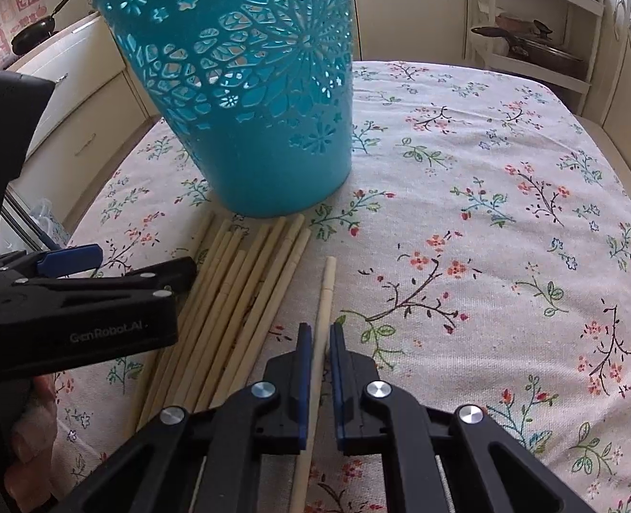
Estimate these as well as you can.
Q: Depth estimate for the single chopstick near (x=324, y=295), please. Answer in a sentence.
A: The estimated depth of the single chopstick near (x=324, y=295) from the camera is 5.4 in.
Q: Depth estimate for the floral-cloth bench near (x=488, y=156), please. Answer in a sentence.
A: The estimated depth of the floral-cloth bench near (x=488, y=156) from the camera is 7.0 in.
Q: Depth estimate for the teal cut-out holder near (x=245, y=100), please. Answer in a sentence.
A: The estimated depth of the teal cut-out holder near (x=245, y=100) from the camera is 4.3 in.
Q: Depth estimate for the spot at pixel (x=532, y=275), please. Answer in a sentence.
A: The estimated depth of the spot at pixel (x=532, y=275) from the camera is 4.9 in.
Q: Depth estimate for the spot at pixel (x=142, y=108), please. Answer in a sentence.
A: The estimated depth of the spot at pixel (x=142, y=108) from the camera is 46.6 in.
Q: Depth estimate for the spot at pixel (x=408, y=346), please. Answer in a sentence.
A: The estimated depth of the spot at pixel (x=408, y=346) from the camera is 4.7 in.
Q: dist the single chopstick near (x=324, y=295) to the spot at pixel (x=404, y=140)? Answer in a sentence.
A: The straight-line distance between the single chopstick near (x=324, y=295) and the spot at pixel (x=404, y=140) is 5.3 in.
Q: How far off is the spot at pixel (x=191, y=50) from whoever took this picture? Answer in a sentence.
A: From the viewpoint of this photo, the spot at pixel (x=191, y=50) is 3.3 in away.
